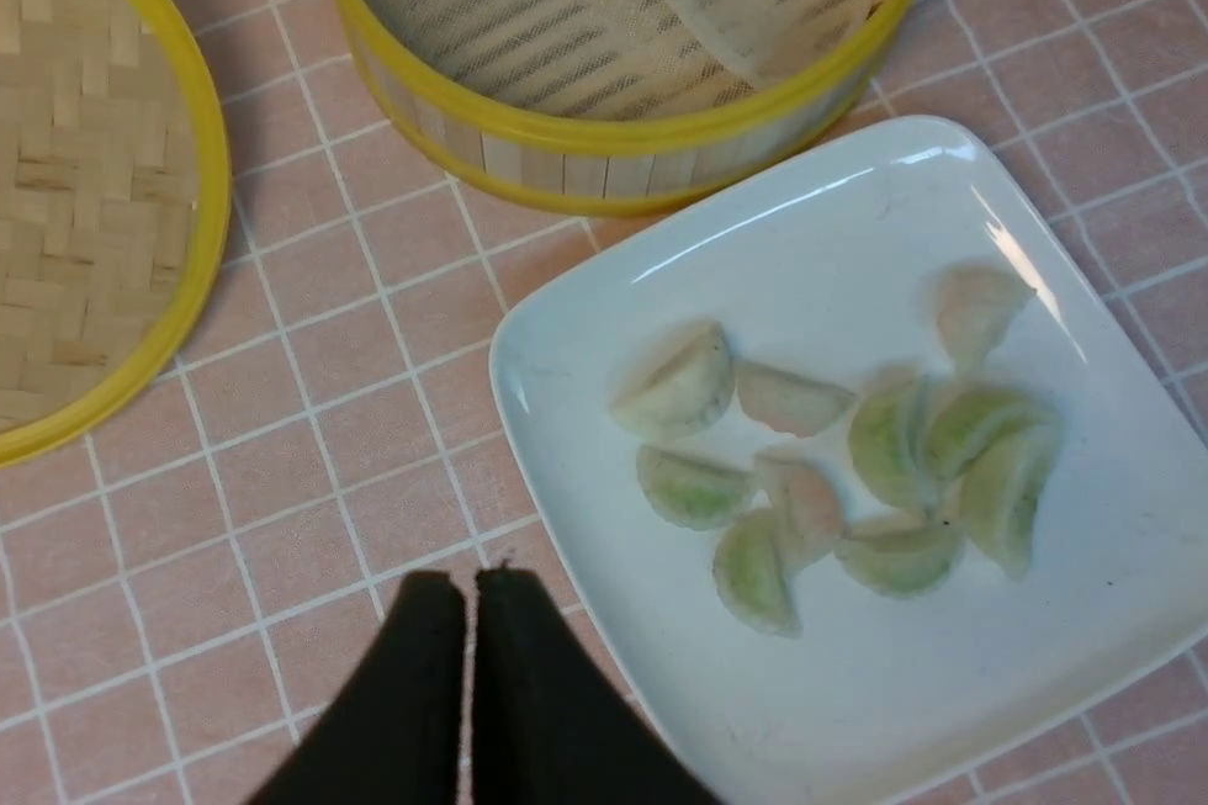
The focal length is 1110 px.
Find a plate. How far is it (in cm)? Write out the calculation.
Position in the image: (836, 716)
Opposite edges: (717, 195), (1013, 744)
Apparent size = sqrt((1013 - 717)**2 + (744 - 195)**2) = 624 px
Physical size ~ 24.0 cm
Distance = focal length * physical size / apparent size = 1110 * 24.0 / 624 = 42.7 cm
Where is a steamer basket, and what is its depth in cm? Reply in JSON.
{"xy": [600, 168], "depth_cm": 44.9}
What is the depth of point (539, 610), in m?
0.105
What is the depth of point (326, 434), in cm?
47.7
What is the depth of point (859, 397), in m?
0.455
